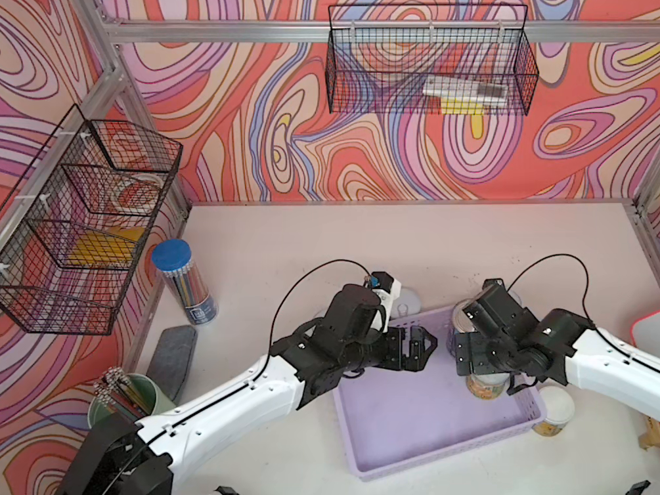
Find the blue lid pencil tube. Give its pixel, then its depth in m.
(202, 308), 0.971 m
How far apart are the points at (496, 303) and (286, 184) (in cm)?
74.5
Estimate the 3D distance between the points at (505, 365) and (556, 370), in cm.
11.7
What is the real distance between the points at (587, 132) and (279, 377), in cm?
91.1
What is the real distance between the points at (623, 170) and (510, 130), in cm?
32.7
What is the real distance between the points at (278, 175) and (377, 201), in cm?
25.9
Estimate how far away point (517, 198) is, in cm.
126.6
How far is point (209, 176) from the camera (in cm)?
119.6
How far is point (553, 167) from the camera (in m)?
1.189
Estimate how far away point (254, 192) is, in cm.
123.9
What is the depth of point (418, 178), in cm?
121.7
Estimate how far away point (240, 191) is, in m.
1.236
